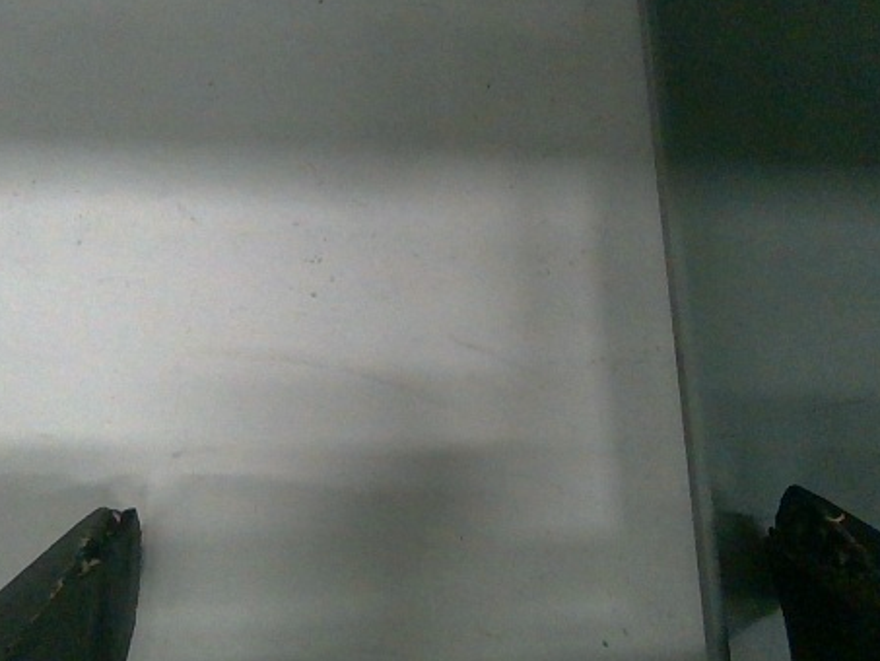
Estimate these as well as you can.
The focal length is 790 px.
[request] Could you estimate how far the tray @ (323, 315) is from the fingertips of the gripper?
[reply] 0.035 meters
